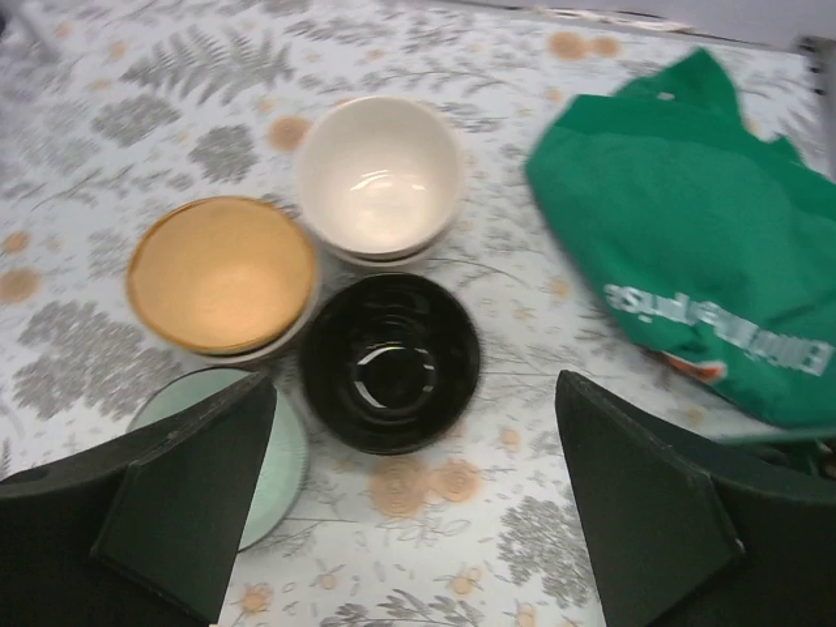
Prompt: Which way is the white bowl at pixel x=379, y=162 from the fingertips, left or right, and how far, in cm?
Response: left by 2.9 centimetres

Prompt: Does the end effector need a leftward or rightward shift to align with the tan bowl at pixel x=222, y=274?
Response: left

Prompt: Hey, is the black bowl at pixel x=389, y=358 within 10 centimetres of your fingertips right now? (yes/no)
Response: no

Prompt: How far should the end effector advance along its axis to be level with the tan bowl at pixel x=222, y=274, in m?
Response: 0.172 metres

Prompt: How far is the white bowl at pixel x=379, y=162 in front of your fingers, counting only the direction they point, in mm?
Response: 256 millimetres

